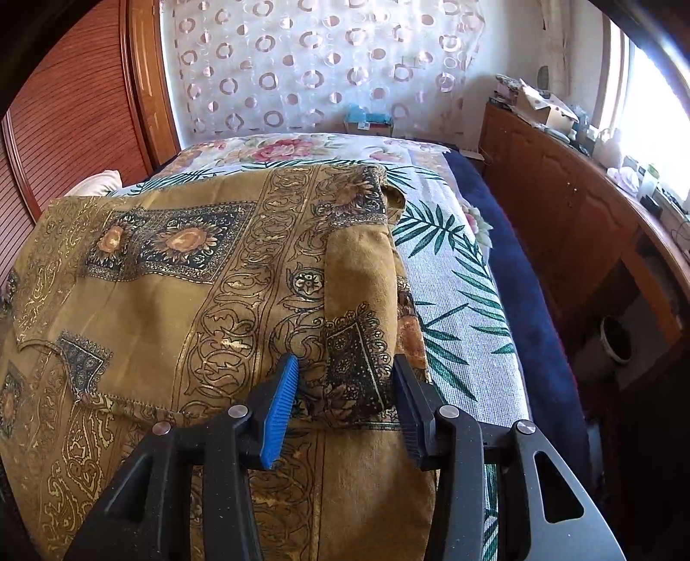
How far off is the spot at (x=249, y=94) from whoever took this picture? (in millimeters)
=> 1397 mm
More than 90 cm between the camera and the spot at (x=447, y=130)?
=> yep
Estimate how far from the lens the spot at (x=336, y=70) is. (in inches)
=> 50.8 in
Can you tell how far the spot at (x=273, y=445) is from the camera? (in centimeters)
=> 6.9 cm
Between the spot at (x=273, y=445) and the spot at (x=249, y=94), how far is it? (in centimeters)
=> 206.8 cm
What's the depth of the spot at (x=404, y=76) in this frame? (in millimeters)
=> 1273 mm
